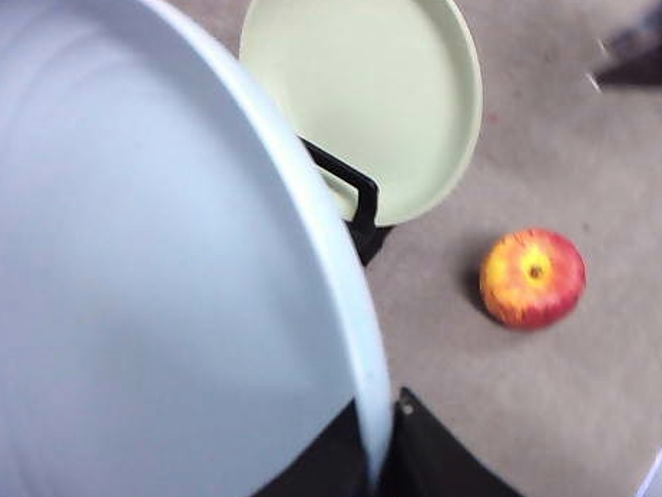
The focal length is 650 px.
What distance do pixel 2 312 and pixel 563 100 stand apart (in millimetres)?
505

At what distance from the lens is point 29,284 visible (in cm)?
21.3

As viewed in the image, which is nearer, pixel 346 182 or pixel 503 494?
pixel 503 494

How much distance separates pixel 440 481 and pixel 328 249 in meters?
0.041

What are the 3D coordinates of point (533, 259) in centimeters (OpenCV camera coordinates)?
(14.0, 0.8, 44.1)

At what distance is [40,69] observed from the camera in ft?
0.613

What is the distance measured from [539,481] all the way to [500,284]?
135 mm

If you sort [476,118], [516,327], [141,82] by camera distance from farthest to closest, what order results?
[516,327], [476,118], [141,82]

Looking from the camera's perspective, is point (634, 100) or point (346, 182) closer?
point (346, 182)

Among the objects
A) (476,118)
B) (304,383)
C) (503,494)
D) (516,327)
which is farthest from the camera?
(516,327)

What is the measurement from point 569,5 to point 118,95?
0.587 metres

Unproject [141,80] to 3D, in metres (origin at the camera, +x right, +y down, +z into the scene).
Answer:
(-0.046, -0.041, 0.166)

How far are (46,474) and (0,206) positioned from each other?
87 mm

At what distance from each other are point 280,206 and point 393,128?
34.8 centimetres

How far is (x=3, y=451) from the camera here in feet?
0.756

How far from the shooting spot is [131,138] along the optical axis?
0.172 meters

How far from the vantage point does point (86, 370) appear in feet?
0.654

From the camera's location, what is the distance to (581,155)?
55.3 cm

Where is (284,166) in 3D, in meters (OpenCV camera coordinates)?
(-0.008, -0.014, 0.115)

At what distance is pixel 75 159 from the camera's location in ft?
0.618

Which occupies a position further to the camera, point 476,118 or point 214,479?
point 476,118

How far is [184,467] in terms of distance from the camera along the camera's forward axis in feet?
0.575

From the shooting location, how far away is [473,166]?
552mm
